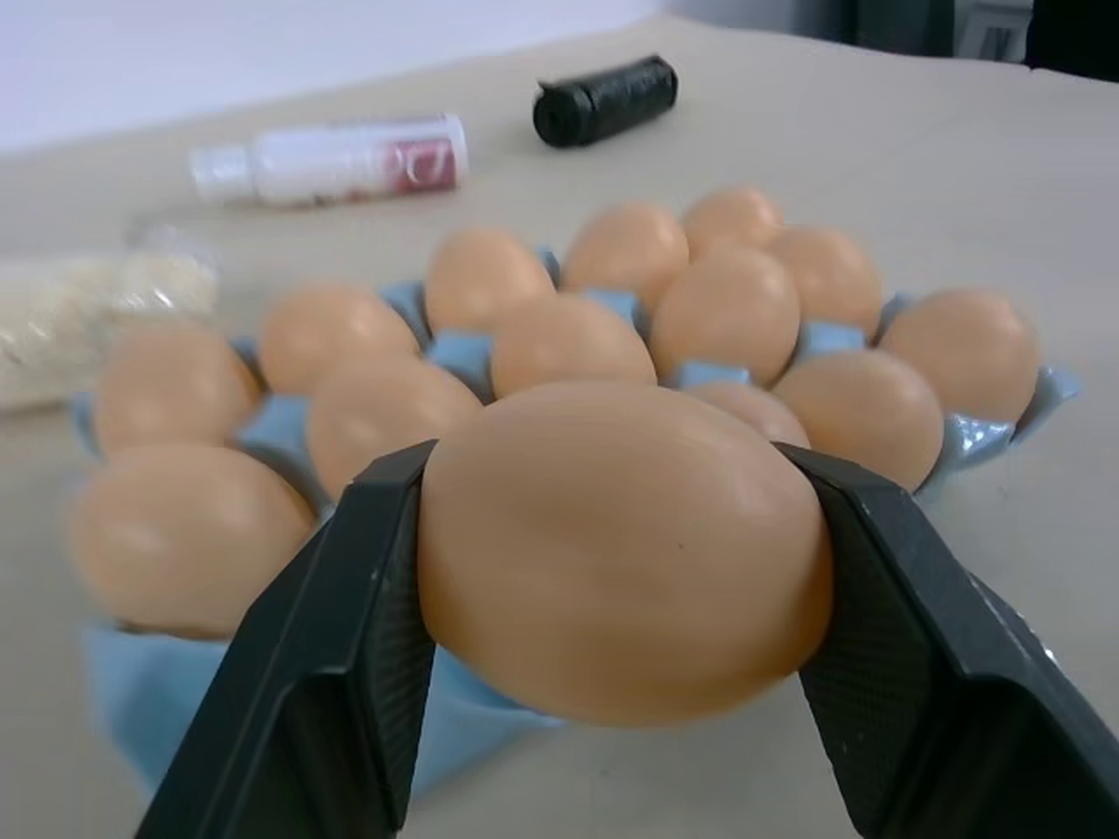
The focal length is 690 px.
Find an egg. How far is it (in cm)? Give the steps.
Location: (623, 554)
Opposite edges: (418, 554), (829, 554)
Size in the image = 829 - 418 = 411 px
Physical size ≈ 4.5 cm
Distance from the camera = focal length * physical size / size in the image = 690 * 4.5 / 411 = 7.6 cm
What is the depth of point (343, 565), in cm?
6.7
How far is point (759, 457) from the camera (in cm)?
8.0
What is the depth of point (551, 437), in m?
0.079
